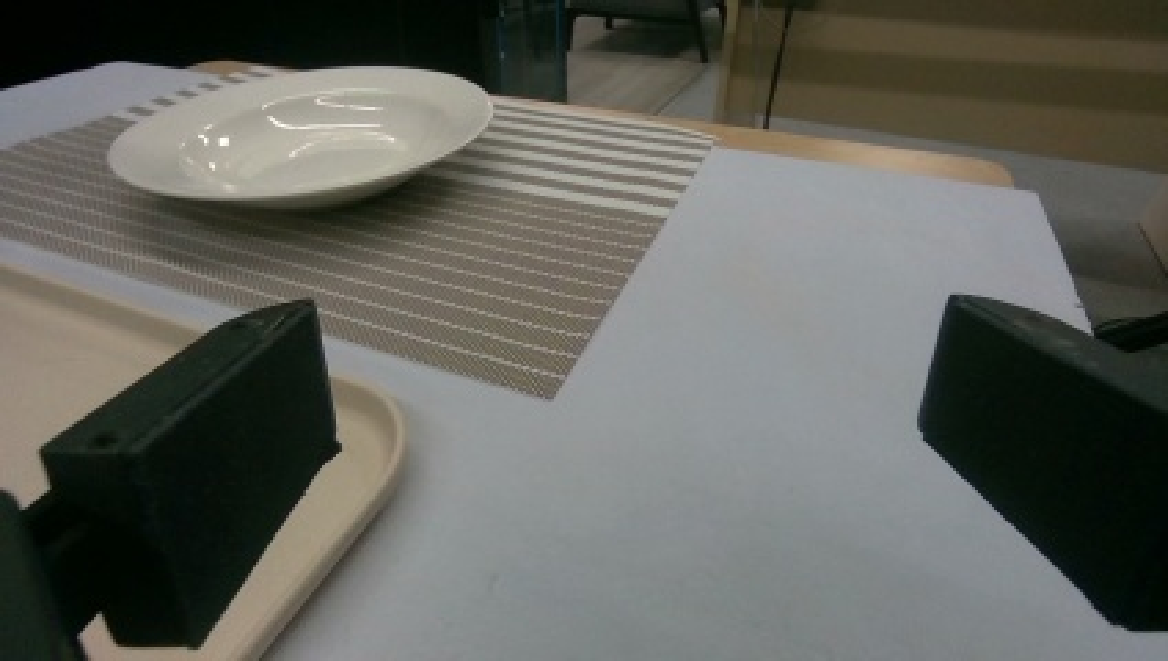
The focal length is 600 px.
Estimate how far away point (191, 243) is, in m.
0.312
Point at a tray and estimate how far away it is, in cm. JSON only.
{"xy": [84, 342], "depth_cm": 24.3}
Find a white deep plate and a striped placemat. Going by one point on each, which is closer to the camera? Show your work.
White deep plate: pixel (309, 139), depth ≈ 40.3 cm
Striped placemat: pixel (464, 274), depth ≈ 28.7 cm
Compare the depths: 28.7 < 40.3
Closer: striped placemat
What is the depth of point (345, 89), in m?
0.422
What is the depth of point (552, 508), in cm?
18.5
